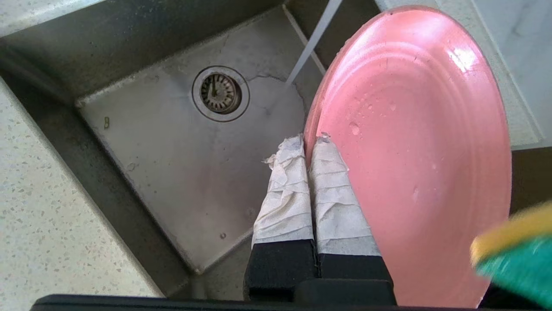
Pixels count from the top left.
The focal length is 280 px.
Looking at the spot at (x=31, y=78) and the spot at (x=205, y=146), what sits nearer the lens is the spot at (x=31, y=78).
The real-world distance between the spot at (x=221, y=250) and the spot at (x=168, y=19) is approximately 16.4 inches.
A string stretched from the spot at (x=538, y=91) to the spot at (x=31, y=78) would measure 29.3 inches.
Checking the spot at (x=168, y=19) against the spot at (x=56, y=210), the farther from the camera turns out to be the spot at (x=168, y=19).
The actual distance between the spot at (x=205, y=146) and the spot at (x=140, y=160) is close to 4.8 inches.
